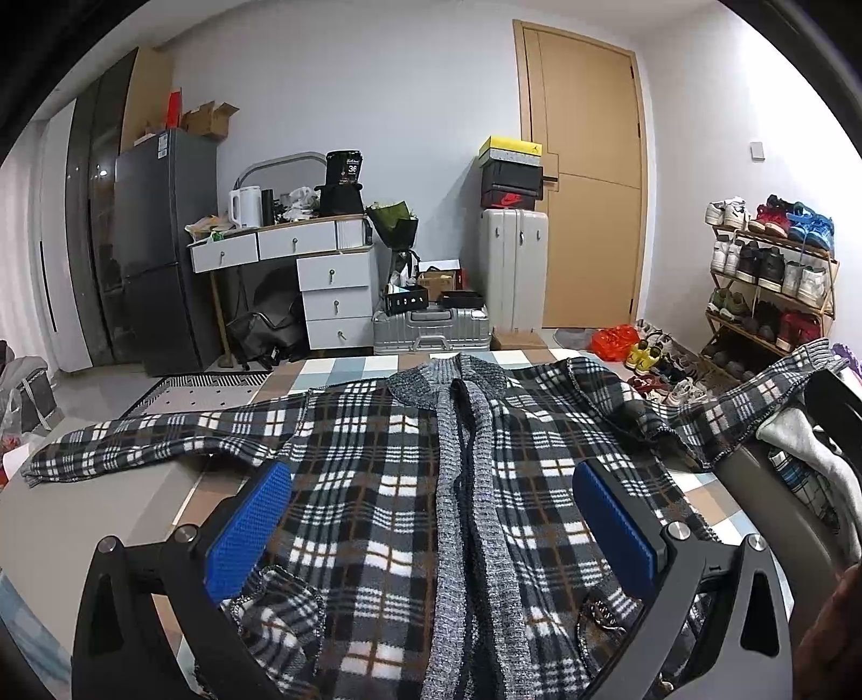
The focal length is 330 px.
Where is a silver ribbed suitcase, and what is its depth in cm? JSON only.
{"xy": [435, 329], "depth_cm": 124.7}
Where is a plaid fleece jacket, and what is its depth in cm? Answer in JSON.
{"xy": [432, 560], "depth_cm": 24.0}
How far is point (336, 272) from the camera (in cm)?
136.0
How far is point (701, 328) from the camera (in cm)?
133.0
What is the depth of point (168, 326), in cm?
135.6
